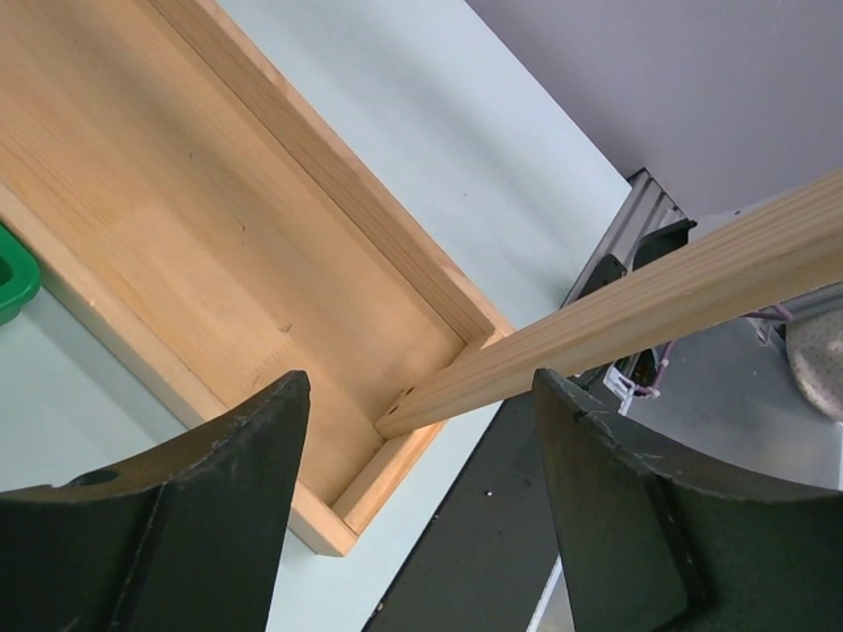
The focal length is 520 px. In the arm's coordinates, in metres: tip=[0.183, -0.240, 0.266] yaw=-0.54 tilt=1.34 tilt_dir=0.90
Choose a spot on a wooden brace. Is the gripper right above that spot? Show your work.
Wooden brace: pixel (632, 316)
Spot straight below the gripper: (247, 482)
Offset right in the picture ≈ 0.096 m
Offset up in the picture ≈ 0.041 m
Picture right, in the arm's axes = (cos(yaw), sin(yaw)) = (cos(-0.54), sin(-0.54)) = (0.858, -0.514)
Picture up, in the arm's axes = (-sin(yaw), cos(yaw)) = (0.514, 0.858)
Move = offset right × picture right + offset up × picture up = 0.096 × (0.858, -0.514) + 0.041 × (0.514, 0.858) = (0.103, -0.014) m
Target = tip + move = (0.183, -0.240) + (0.103, -0.014) = (0.286, -0.254) m
Distance to move = √(0.103² + (-0.014)²) = 0.104 m
Lined up (within 0.02 m)? 0.104 ≥ 0.02, so no
